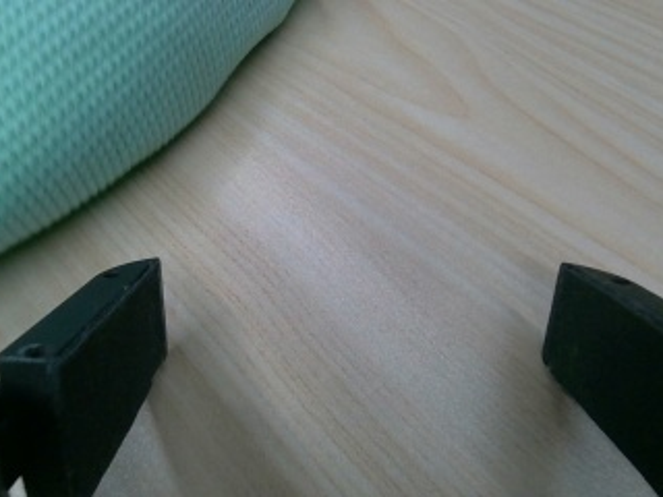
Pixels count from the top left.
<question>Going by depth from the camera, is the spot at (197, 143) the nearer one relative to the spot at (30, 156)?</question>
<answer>No</answer>
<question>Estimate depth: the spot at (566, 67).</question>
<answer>0.148 meters</answer>
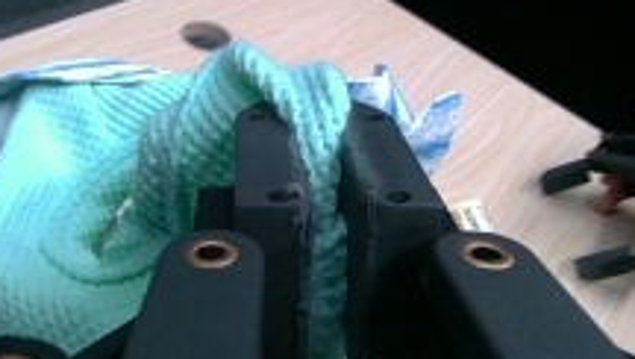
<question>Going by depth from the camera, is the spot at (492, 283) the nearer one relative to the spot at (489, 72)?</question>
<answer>Yes</answer>
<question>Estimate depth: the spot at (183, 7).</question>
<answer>0.625 meters</answer>
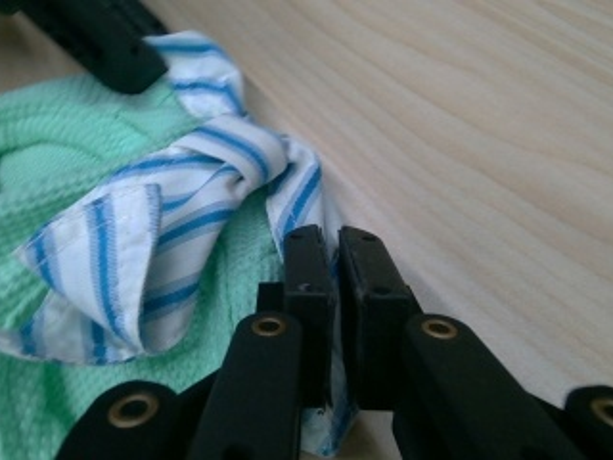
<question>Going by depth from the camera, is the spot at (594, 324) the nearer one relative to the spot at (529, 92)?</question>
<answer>Yes</answer>
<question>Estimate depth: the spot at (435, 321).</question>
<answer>0.070 meters</answer>
